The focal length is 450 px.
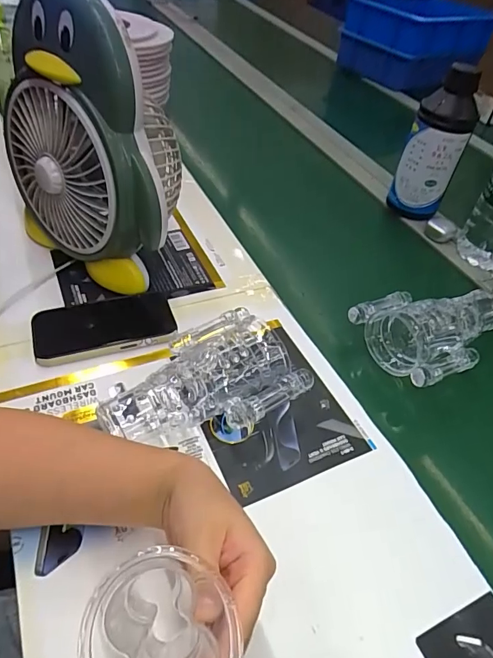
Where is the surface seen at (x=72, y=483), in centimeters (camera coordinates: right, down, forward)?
(-12.2, 10.8, 31.0)

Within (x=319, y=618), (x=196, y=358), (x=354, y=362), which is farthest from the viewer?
(x=354, y=362)

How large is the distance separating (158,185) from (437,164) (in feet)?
1.412

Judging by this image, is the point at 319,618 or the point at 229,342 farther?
the point at 229,342

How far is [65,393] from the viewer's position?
445 millimetres

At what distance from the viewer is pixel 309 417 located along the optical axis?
45.0 cm

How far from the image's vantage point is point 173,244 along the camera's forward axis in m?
0.639

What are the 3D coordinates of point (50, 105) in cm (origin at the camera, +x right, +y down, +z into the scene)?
(-20.5, -23.3, 47.0)

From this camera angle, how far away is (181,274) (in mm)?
597

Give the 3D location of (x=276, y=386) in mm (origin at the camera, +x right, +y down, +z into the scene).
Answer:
(28, 55, 422)

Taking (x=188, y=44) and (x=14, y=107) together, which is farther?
(x=188, y=44)

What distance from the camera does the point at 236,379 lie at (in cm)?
41.3

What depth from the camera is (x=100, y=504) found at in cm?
30.5

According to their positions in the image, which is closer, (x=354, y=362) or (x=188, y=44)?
(x=354, y=362)

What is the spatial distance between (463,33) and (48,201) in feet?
3.809

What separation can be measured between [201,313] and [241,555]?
0.346 meters

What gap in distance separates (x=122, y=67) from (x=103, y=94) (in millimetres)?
102

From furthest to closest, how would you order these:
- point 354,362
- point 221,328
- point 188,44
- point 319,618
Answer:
point 188,44
point 354,362
point 221,328
point 319,618

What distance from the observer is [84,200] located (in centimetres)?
49.3

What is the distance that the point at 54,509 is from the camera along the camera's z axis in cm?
31.7

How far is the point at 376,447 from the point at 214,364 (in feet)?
0.577

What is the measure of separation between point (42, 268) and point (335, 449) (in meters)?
0.423

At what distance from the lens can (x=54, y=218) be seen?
54.8 centimetres
